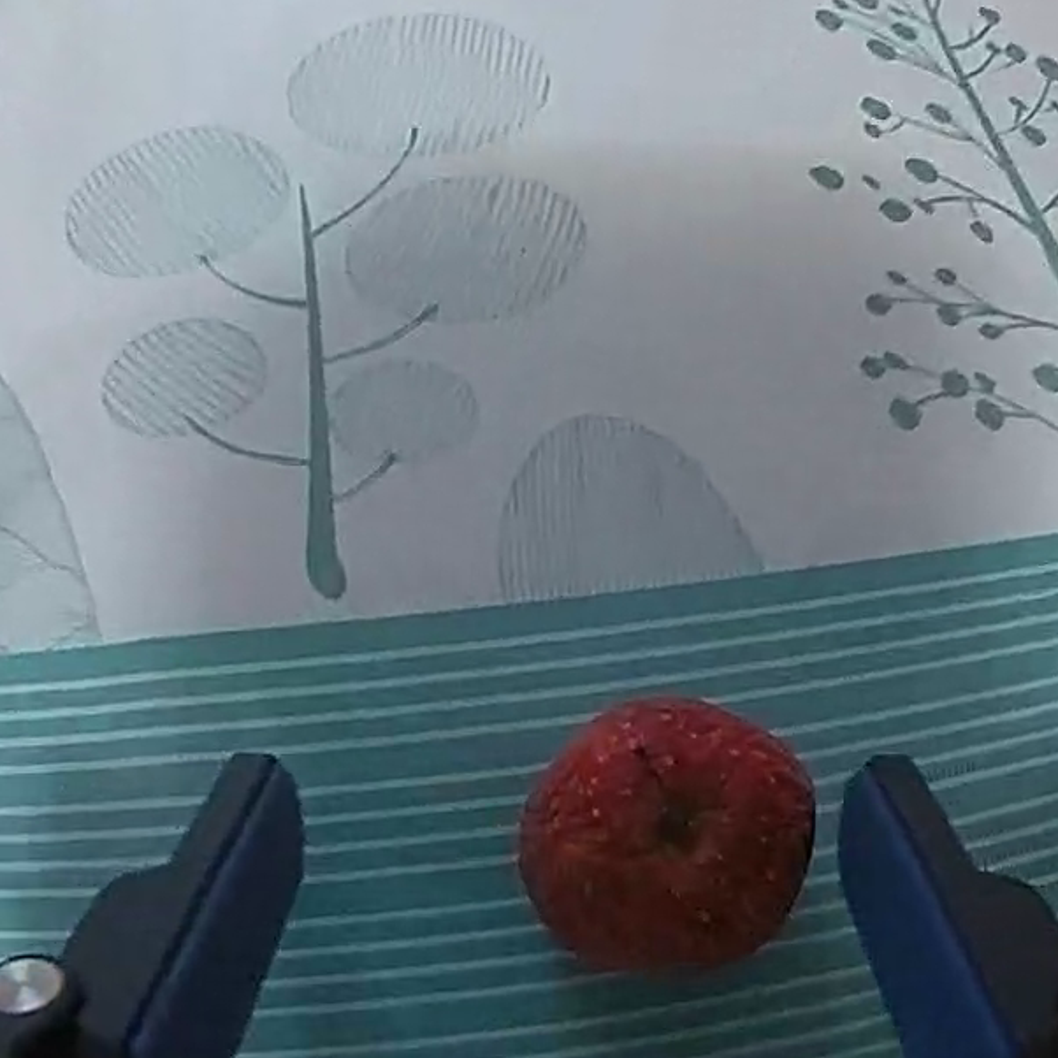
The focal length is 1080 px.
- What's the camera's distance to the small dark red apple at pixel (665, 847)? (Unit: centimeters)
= 10.6
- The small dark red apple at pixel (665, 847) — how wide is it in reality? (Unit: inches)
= 1.3
